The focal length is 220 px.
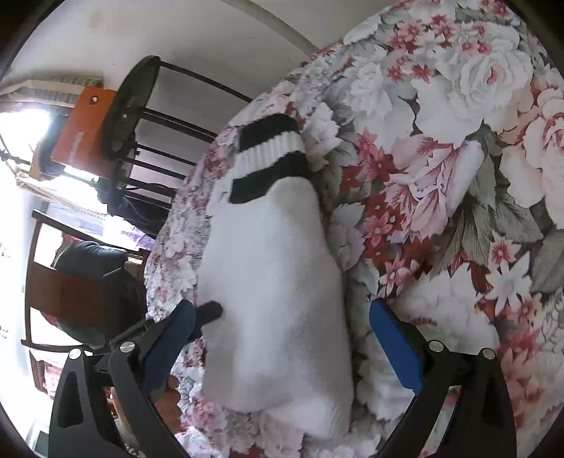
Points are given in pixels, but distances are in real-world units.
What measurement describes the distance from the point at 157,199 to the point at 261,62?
3.132 ft

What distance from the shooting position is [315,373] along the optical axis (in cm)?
11.5

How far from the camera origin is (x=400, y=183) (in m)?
0.11

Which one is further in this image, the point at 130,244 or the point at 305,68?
the point at 130,244

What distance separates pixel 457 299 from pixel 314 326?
8.4 centimetres

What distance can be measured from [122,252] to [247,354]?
0.91 metres

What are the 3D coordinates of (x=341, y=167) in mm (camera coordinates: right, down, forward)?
(44, -53, 150)

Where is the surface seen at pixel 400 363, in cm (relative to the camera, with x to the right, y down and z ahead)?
(5.1, 5.3, 7.1)

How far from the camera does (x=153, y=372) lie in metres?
0.06

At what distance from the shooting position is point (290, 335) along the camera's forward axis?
0.404ft

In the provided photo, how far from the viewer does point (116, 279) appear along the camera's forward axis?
182mm

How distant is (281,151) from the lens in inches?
6.56

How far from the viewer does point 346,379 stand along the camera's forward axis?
4.50 inches

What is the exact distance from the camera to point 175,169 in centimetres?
103.1

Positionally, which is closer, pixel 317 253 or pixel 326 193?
pixel 317 253

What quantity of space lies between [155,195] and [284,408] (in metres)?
1.29
